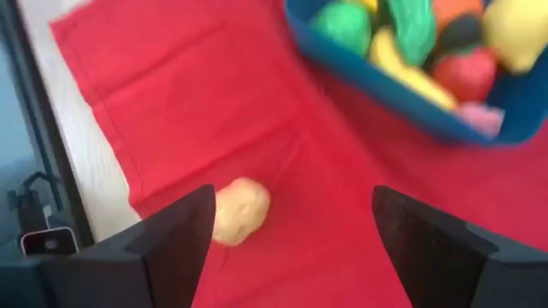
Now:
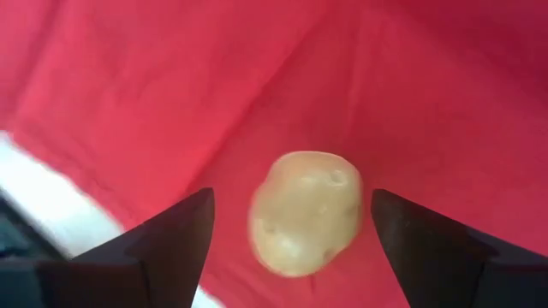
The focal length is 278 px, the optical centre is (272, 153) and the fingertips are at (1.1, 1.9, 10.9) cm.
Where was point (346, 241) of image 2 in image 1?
[254, 226]
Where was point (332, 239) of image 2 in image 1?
[246, 221]
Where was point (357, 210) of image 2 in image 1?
[262, 213]
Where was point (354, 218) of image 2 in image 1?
[259, 216]
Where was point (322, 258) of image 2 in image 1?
[237, 230]
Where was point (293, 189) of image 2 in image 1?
[237, 192]
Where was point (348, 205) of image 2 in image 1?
[258, 208]
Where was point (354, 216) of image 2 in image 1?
[260, 214]
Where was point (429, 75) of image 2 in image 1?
[321, 170]
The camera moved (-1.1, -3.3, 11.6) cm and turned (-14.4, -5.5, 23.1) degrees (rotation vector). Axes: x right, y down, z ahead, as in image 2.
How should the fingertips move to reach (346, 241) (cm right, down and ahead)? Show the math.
Same point in image 1: (254, 226)
Lens distortion: small
Corrected for the turn = (254, 226) rotated by (14.4, 5.5, -23.1) degrees = (296, 152)
Parallax in y = 152 − 241 = -89 px
Pixels from centre = 152 − 153 = -1 px
Depth = (focal length × move down − pixels from centre × move ahead) ÷ parallax = (278 × (-3.3) − (-1) × 11.6) ÷ (-89) = (-917.4 − (-11.6)) ÷ (-89) = -905.8 ÷ (-89) = 10.2 cm
Right of the camera = (x − centre x) × depth ÷ focal length = (346 − 272) × 10.2 ÷ 278 = 2.7 cm
Down from the camera = (y − centre y) × depth ÷ focal length = (241 − 153) × 10.2 ÷ 278 = 3.2 cm
Offset = (right, down, depth) − fingertips = (2.7, 3.2, 10.2) − (1.1, 1.9, 10.9) = (1.6, 1.3, -0.7) cm
If I closed now, would that point be between the fingertips? maybe
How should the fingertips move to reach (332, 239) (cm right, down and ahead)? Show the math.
Same point in image 1: (246, 221)
Lens distortion: small
Corrected for the turn = (246, 221) rotated by (14.4, 5.5, -23.1) degrees = (287, 151)
Parallax in y = 151 − 239 = -88 px
Pixels from centre = 151 − 153 = -2 px
Depth = (focal length × move down − pixels from centre × move ahead) ÷ parallax = (278 × (-3.3) − (-2) × 11.6) ÷ (-88) = (-917.4 − (-23.2)) ÷ (-88) = -894.2 ÷ (-88) = 10.2 cm
Right of the camera = (x − centre x) × depth ÷ focal length = (332 − 272) × 10.2 ÷ 278 = 2.2 cm
Down from the camera = (y − centre y) × depth ÷ focal length = (239 − 153) × 10.2 ÷ 278 = 3.2 cm
Offset = (right, down, depth) − fingertips = (2.2, 3.2, 10.2) − (1.1, 1.9, 10.9) = (1.1, 1.3, -0.7) cm
If I closed now, would that point be between the fingertips? yes
